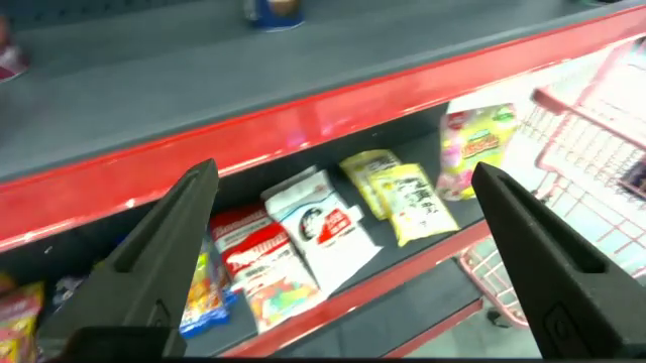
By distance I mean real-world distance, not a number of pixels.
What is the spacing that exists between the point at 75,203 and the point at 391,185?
59.8 cm

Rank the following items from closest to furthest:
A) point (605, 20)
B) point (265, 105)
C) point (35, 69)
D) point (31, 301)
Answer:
point (265, 105)
point (35, 69)
point (605, 20)
point (31, 301)

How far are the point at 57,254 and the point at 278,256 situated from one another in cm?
40.5

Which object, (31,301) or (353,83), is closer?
(353,83)

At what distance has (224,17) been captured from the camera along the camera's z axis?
405 mm

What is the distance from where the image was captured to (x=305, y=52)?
32.4 cm

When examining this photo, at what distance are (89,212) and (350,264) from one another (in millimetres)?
458

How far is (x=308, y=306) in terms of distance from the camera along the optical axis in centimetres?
57.4

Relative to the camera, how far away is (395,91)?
298mm

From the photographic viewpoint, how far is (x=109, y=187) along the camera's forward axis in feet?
0.757

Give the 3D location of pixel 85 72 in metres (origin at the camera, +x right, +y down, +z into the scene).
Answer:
(-0.227, -0.113, 0.315)

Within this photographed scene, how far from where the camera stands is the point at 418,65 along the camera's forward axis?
30.1 cm

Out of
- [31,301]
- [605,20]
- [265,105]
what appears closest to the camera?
[265,105]

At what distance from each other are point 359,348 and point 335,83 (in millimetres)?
834

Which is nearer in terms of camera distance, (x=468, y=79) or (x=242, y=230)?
(x=468, y=79)

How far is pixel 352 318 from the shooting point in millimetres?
964

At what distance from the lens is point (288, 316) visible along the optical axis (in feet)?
1.839

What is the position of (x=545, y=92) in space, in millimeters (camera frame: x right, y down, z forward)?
(445, -192, 647)

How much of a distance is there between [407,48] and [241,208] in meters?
0.502

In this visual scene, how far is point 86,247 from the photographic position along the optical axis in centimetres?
62.0

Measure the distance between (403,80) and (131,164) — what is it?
0.233m

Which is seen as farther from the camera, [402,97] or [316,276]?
[316,276]

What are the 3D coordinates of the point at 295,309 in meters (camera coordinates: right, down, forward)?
(-0.044, 0.206, 0.567)
